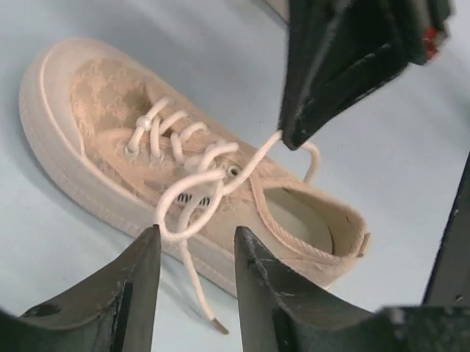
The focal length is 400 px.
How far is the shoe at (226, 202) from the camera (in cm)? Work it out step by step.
Physical size ≈ 22.2 cm
Edges: (51, 47), (322, 286)
Size in the image = √((322 − 51)² + (286 − 47)²) = 361 px
Depth = focal length × physical size ÷ size in the image = 400 × 22.2 ÷ 361 = 24.6 cm
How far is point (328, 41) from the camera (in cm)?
19.8
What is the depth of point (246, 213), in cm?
22.7
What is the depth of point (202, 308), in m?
0.268
